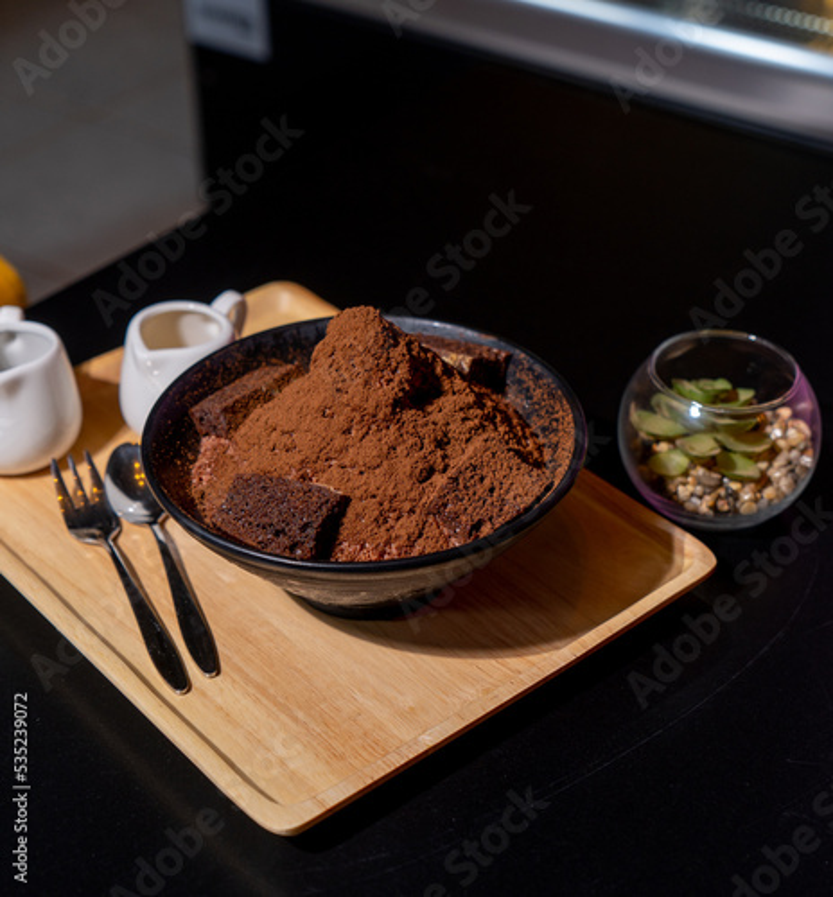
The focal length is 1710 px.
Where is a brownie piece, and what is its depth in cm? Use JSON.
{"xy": [282, 515], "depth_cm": 68.1}
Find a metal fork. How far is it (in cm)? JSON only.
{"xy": [103, 533], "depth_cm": 76.6}
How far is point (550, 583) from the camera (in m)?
0.747
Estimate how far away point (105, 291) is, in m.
0.933
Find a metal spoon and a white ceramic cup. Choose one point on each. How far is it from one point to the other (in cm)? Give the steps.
Metal spoon: at (149, 515), depth ≈ 77.1 cm
White ceramic cup: at (173, 347), depth ≈ 83.4 cm
Offset in the image plane ≈ 8.0 cm
Depth offset = 83.4 − 77.1 = 6.3 cm
Straight-line distance = √(offset in the image plane² + depth offset²) = √(8.0² + 6.3²) = 10.2 cm
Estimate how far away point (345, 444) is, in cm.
70.2
